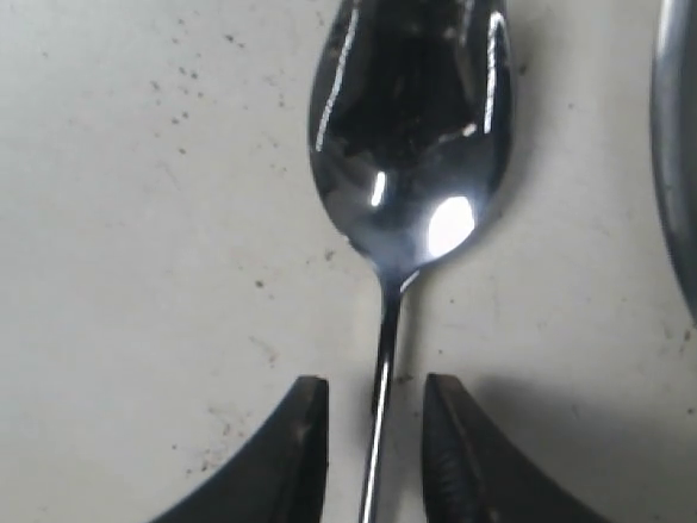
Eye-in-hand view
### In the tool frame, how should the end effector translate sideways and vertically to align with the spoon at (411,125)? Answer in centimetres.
right by 0.7, then up by 5.8

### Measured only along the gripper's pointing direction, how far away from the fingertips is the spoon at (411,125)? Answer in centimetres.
0.8

